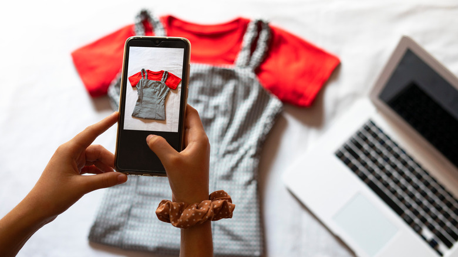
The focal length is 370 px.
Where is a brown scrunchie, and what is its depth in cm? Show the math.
Position in the image: (196, 210)
Edge pixels: (157, 216), (235, 205)
Apparent span = sqrt((235 - 157)**2 + (216 - 205)**2) = 79 px
Real span ~ 8.9 cm
Depth = focal length * real span / apparent span = 370 * 8.9 / 79 = 41.7 cm
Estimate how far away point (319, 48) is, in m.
0.66
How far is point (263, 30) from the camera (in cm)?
64.9
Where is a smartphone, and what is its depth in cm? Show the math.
Position in the image: (151, 101)
Edge pixels: (138, 173), (162, 37)
Apparent span = sqrt((162 - 138)**2 + (173 - 37)**2) = 138 px
Real span ~ 17.4 cm
Depth = focal length * real span / apparent span = 370 * 17.4 / 138 = 46.7 cm
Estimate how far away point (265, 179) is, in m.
0.65
